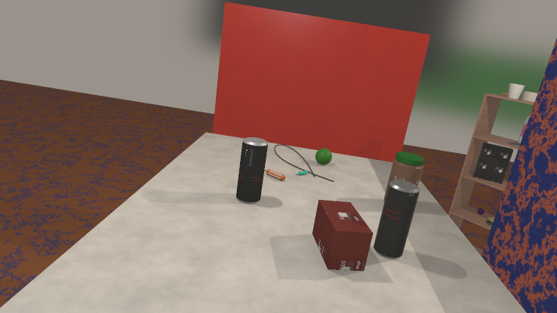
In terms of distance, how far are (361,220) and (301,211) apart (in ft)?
0.653

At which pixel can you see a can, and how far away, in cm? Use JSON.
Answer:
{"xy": [396, 219], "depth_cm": 67.0}

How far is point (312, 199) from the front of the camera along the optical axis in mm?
912

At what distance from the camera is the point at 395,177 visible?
0.912 metres

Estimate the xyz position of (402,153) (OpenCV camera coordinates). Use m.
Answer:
(0.294, -0.007, 0.926)

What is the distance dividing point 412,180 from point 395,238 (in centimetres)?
25.6

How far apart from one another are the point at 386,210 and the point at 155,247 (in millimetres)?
391

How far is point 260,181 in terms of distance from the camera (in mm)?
830

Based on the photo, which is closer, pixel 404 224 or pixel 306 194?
pixel 404 224

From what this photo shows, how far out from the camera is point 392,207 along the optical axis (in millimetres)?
670

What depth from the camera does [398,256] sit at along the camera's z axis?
693 millimetres

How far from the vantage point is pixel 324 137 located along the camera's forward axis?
1497 mm

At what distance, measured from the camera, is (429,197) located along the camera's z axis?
104.0 centimetres

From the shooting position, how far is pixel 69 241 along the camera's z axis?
2032 millimetres

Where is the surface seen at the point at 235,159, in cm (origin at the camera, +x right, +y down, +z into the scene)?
(-12.2, 0.9, 111.7)

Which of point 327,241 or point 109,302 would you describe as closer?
point 109,302

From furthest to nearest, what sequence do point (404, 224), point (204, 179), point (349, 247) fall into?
point (204, 179) > point (404, 224) > point (349, 247)

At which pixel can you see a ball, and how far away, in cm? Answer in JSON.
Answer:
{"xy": [323, 156], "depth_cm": 116.1}

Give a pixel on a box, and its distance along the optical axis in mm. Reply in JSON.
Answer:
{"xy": [341, 235], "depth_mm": 615}

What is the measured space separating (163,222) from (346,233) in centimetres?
32.7
